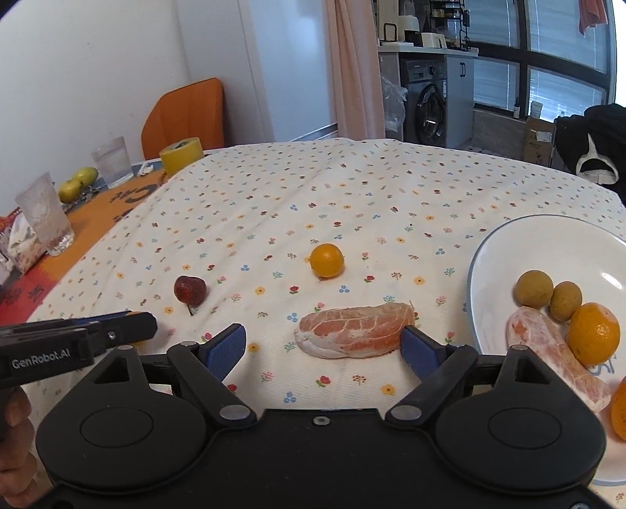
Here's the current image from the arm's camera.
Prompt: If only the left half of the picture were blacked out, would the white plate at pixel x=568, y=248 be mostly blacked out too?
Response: No.

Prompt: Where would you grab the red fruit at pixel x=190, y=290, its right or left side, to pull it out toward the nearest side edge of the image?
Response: Left.

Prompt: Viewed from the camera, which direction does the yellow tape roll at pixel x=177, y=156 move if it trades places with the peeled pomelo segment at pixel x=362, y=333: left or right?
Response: Right.

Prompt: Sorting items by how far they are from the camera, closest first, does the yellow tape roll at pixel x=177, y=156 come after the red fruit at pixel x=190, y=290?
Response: Yes.

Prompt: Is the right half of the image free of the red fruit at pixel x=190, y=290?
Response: Yes.

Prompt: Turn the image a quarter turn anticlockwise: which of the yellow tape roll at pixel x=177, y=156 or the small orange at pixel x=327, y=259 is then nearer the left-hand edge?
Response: The yellow tape roll.

